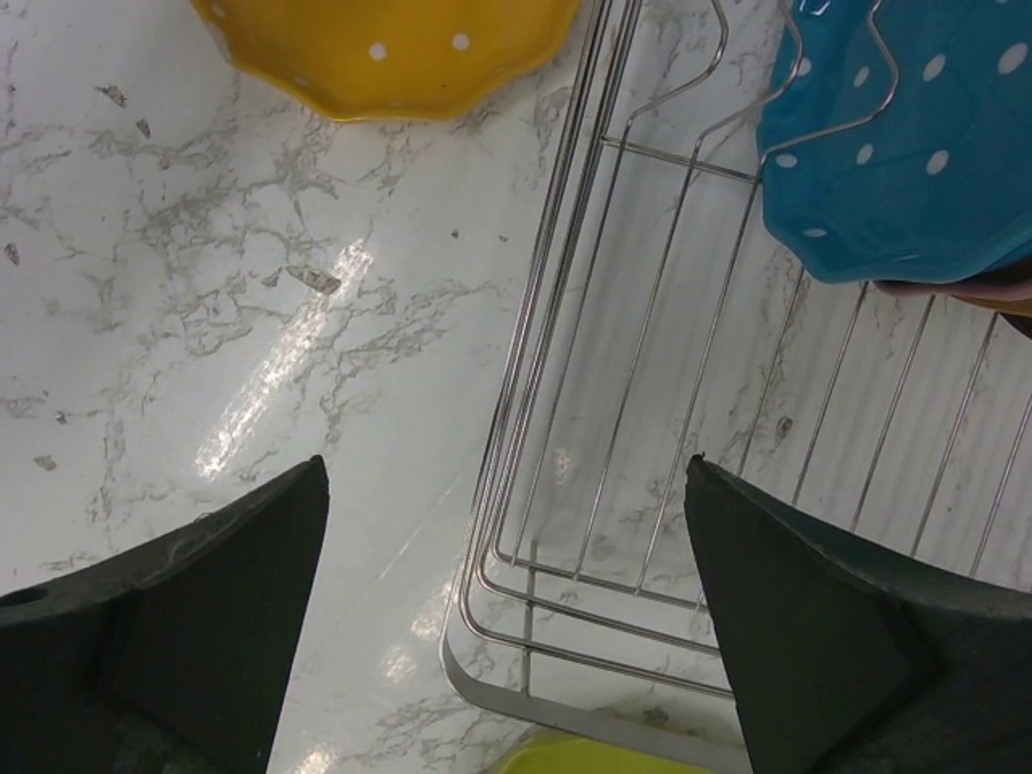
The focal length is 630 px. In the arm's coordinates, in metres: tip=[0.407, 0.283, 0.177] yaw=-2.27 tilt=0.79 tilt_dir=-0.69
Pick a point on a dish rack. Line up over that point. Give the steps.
Dish rack: at (674, 337)
Where the gripper would land: (511, 406)
Gap right in the image ≈ 0.079 m
Gap up in the image ≈ 0.033 m
Image right, in the arm's axes = (cos(yaw), sin(yaw)) = (cos(-2.27), sin(-2.27)) = (-0.644, -0.765)
Image up, in the arm's axes = (-sin(yaw), cos(yaw)) = (0.765, -0.644)
Move = gap right × image right + gap up × image up = 0.079 × (-0.644, -0.765) + 0.033 × (0.765, -0.644) = (-0.026, -0.082) m
Goal = tip + move = (0.407, 0.283) + (-0.026, -0.082) = (0.381, 0.201) m
Length of the move = √((-0.026)² + (-0.082)²) = 0.086 m
Lined up already (within 0.02 m)? 0.086 ≥ 0.02, so no
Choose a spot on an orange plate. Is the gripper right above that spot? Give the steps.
Orange plate: at (357, 60)
Where the gripper would land: (511, 406)
Gap right in the image ≈ -0.069 m
Gap up in the image ≈ 0.158 m
Image right, in the arm's axes = (cos(yaw), sin(yaw)) = (cos(-2.27), sin(-2.27)) = (-0.644, -0.765)
Image up, in the arm's axes = (-sin(yaw), cos(yaw)) = (0.765, -0.644)
Move = gap right × image right + gap up × image up = -0.069 × (-0.644, -0.765) + 0.158 × (0.765, -0.644) = (0.165, -0.049) m
Goal = tip + move = (0.407, 0.283) + (0.165, -0.049) = (0.572, 0.234) m
Length of the move = √(0.165² + (-0.049)²) = 0.172 m
Lined up (within 0.02 m)? 0.172 ≥ 0.02, so no
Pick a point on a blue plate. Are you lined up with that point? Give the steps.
Blue plate: at (915, 194)
Where the gripper would land: (511, 406)
Gap right in the image ≈ 0.132 m
Gap up in the image ≈ 0.079 m
Image right, in the arm's axes = (cos(yaw), sin(yaw)) = (cos(-2.27), sin(-2.27)) = (-0.644, -0.765)
Image up, in the arm's axes = (-sin(yaw), cos(yaw)) = (0.765, -0.644)
Move = gap right × image right + gap up × image up = 0.132 × (-0.644, -0.765) + 0.079 × (0.765, -0.644) = (-0.025, -0.152) m
Goal = tip + move = (0.407, 0.283) + (-0.025, -0.152) = (0.382, 0.131) m
Length of the move = √((-0.025)² + (-0.152)²) = 0.154 m
Lined up (within 0.02 m)? 0.154 ≥ 0.02, so no
